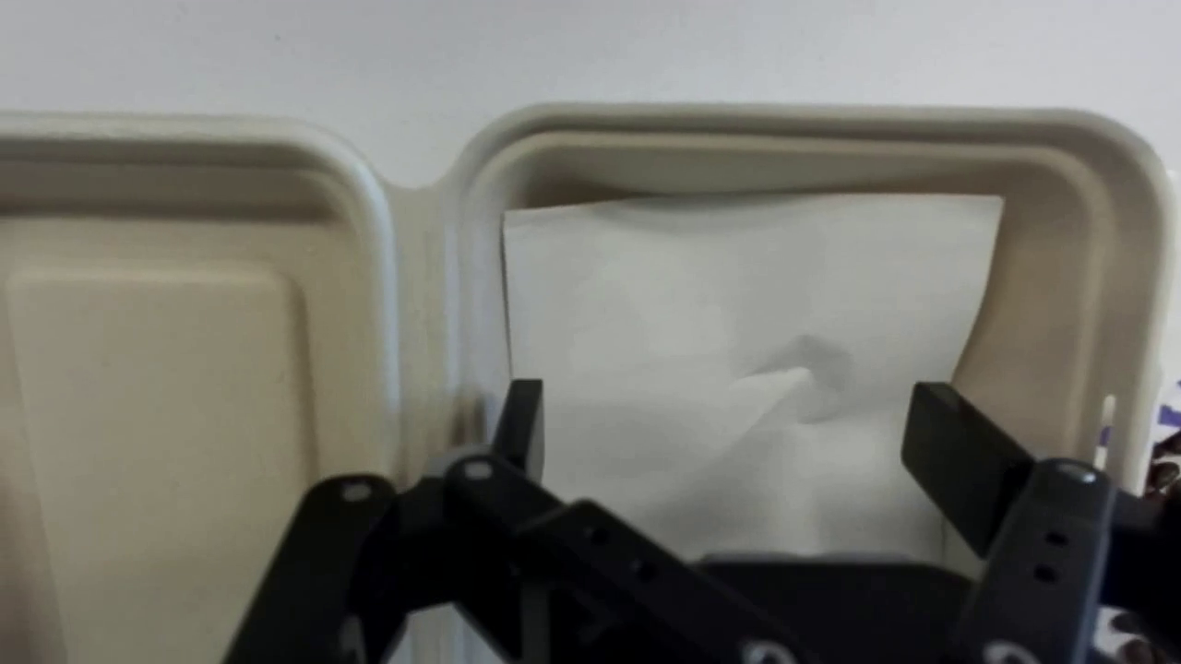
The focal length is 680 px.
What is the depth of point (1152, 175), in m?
0.136
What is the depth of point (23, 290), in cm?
17.8
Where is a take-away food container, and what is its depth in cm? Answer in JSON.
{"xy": [256, 312], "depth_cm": 18.0}
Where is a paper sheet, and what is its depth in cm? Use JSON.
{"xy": [732, 324], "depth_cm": 18.5}
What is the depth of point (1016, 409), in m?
0.169
